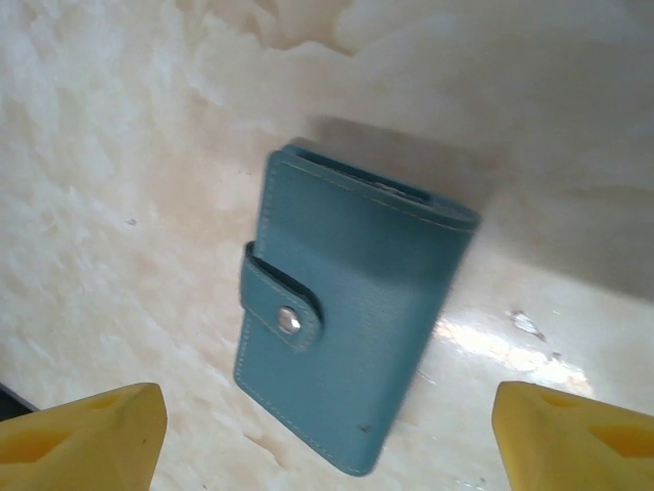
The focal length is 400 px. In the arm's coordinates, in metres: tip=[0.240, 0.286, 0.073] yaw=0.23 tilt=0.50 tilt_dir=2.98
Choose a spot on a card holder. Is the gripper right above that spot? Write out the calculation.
Card holder: at (353, 258)
Where the gripper would land: (383, 333)
Error right in the picture ≈ -0.011 m
Error up in the picture ≈ 0.023 m
Picture right, in the arm's axes = (cos(yaw), sin(yaw)) = (cos(0.23), sin(0.23)) = (0.974, 0.228)
Picture up, in the arm's axes = (-sin(yaw), cos(yaw)) = (-0.228, 0.974)
Move = error right × picture right + error up × picture up = -0.011 × (0.974, 0.228) + 0.023 × (-0.228, 0.974) = (-0.016, 0.020) m
New position = tip + move = (0.240, 0.286) + (-0.016, 0.020) = (0.224, 0.306) m
Distance to move = √((-0.016)² + 0.020²) = 0.026 m
Lined up (within 0.02 m)? 0.026 ≥ 0.02, so no
